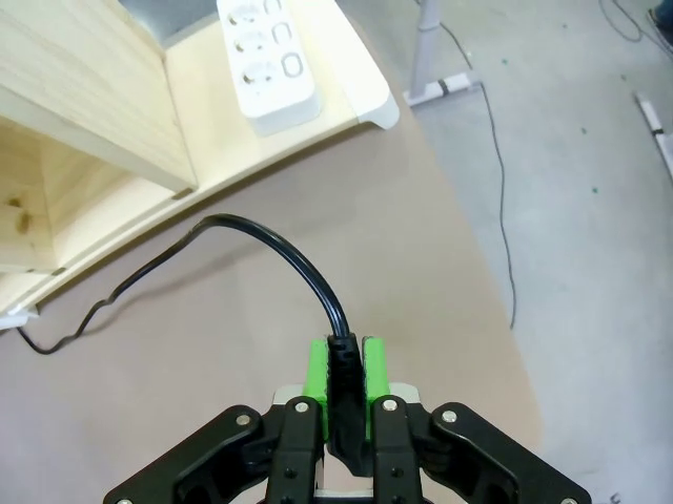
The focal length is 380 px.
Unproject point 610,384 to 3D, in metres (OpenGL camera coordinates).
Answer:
(1.016, -0.462, -1.103)

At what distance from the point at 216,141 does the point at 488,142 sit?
1.131 m

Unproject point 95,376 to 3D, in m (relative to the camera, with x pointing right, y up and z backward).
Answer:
(-0.315, -0.151, -0.410)

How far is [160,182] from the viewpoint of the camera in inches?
11.83

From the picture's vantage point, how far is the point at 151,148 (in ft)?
0.896

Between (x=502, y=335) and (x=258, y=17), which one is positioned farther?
(x=502, y=335)

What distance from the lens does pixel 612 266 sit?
3.722 feet

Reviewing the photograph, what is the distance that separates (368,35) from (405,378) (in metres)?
1.372

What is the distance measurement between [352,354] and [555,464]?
4.785ft

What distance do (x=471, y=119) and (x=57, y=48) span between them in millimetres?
1309

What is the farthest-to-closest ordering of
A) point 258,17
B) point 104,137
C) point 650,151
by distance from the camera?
point 650,151, point 258,17, point 104,137

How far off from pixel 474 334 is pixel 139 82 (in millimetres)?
403

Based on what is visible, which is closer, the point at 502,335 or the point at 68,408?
the point at 502,335

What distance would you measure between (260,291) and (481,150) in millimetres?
1101

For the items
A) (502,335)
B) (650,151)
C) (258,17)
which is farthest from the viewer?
(650,151)

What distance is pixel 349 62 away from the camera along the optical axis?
1.104ft

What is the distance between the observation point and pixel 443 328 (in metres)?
0.365

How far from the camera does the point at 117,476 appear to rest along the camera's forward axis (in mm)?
399

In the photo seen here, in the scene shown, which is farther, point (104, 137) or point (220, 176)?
point (220, 176)

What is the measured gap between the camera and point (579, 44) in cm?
119.5

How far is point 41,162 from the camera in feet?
1.193

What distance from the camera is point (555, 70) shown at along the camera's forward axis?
3.953 ft

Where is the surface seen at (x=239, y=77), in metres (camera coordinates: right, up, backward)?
(-0.089, 0.168, -0.312)
